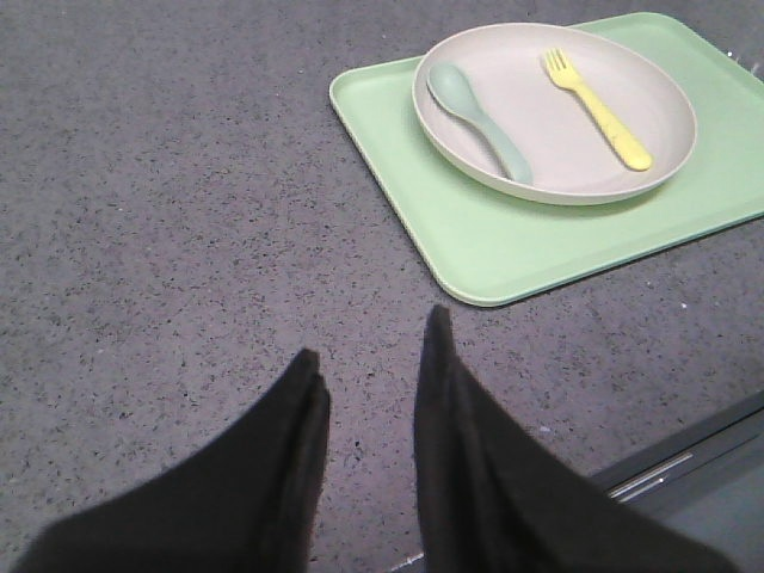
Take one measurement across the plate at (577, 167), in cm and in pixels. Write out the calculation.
Real span ≈ 22.0 cm
Edges: (413, 91), (695, 138)
Apparent span = √((695 − 413)² + (138 − 91)²) = 286 px
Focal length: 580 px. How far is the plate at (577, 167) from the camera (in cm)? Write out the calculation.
Distance = focal length × real span ÷ apparent span = 580 × 22.0 ÷ 286 = 44.6 cm
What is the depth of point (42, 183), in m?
0.43
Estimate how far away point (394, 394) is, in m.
0.34
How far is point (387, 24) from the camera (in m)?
0.60
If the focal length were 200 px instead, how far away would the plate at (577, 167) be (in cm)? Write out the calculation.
Distance = focal length × real span ÷ apparent span = 200 × 22.0 ÷ 286 = 15.4 cm
